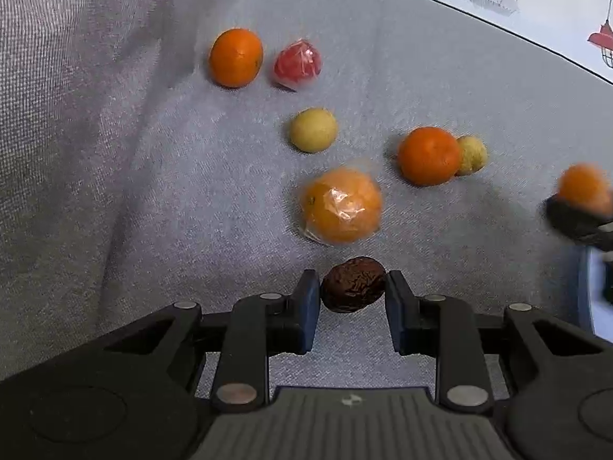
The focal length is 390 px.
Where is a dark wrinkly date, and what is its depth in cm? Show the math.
Position in the image: (353, 285)
Endpoints: (343, 263), (363, 307)
Size in pixels = sqrt((363 - 343)**2 + (307 - 263)**2) = 48 px
True size ~ 1.9 cm
Distance from the camera = focal length * true size / size in pixels = 390 * 1.9 / 48 = 15.4 cm
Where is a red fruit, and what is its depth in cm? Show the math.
Position in the image: (297, 68)
Endpoints: (279, 83), (315, 48)
Size in pixels = sqrt((315 - 279)**2 + (83 - 48)**2) = 50 px
True size ~ 3.2 cm
Distance from the camera = focal length * true size / size in pixels = 390 * 3.2 / 50 = 25.0 cm
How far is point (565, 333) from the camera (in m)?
0.078
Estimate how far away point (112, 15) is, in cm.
11.8
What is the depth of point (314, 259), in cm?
20.0
